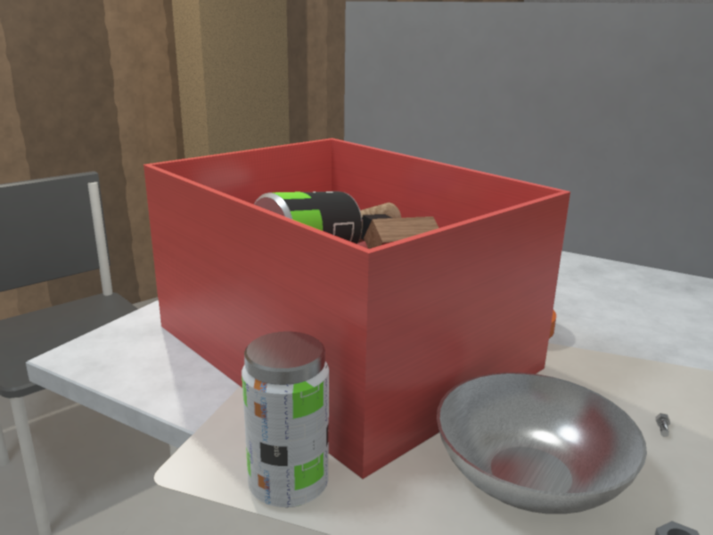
the point at column 569, row 259 z distance from camera: 1118 millimetres.
est. distance the bolt at pixel column 663, row 423 to the jar at pixel column 286, row 418: 400 millimetres.
nearer of the point at column 77, row 53 and the bowl at pixel column 540, row 441: The bowl at pixel column 540, row 441.
the point at column 569, row 259 → the bowl at pixel column 540, row 441 length: 566 millimetres.
far object the jar at pixel column 286, row 418 vs the bolt at pixel column 663, row 423: The bolt.
the point at column 162, row 309 camera distance: 830 millimetres.
the point at column 138, row 60 to the point at column 77, row 53 dist: 255 millimetres.
the point at column 457, row 425 range from camera: 607 millimetres.
